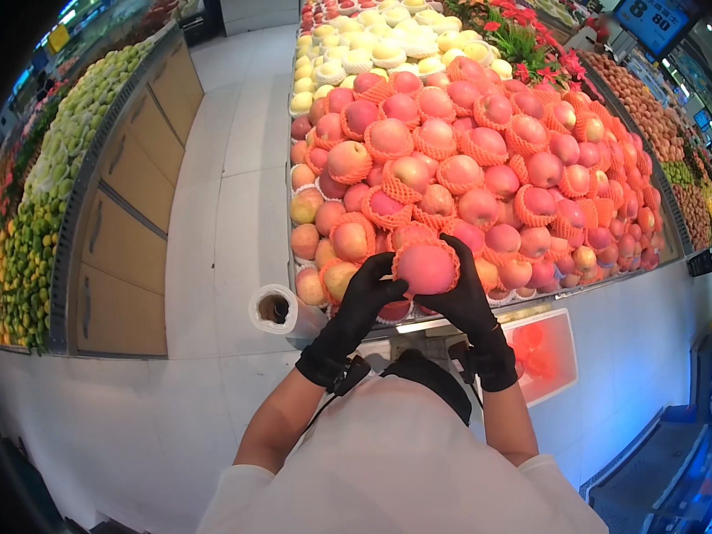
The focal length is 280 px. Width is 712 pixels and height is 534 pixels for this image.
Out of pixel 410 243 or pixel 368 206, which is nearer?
pixel 410 243

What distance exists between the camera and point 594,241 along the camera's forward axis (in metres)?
0.58

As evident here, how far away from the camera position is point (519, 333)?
0.94 m

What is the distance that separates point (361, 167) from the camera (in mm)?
547

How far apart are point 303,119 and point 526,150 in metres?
0.60

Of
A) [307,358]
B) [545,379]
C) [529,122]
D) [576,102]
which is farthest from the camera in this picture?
[545,379]

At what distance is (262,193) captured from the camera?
181.5 centimetres

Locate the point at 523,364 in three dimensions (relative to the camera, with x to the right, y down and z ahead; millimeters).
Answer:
(648, 382, 883)

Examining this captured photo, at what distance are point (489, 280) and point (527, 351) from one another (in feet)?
1.99

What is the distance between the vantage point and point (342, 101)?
0.60 meters

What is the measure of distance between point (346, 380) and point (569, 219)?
598 mm

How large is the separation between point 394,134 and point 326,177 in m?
0.19

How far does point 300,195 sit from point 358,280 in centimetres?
31.9

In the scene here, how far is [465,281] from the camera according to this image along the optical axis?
1.234ft

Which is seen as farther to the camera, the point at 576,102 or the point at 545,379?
the point at 545,379

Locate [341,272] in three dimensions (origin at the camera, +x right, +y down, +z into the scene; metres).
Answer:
(-0.029, 0.010, 0.542)

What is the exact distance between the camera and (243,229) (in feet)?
5.92

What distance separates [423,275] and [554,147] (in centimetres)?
52.4

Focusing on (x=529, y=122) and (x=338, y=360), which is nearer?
(x=338, y=360)

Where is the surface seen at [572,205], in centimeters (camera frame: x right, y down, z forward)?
(50.2, -15.4, 48.9)

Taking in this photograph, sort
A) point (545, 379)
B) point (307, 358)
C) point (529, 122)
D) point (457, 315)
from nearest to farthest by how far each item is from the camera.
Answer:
point (457, 315) → point (307, 358) → point (529, 122) → point (545, 379)

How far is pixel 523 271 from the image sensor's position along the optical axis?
55.6cm

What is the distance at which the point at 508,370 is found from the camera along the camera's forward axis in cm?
33.9
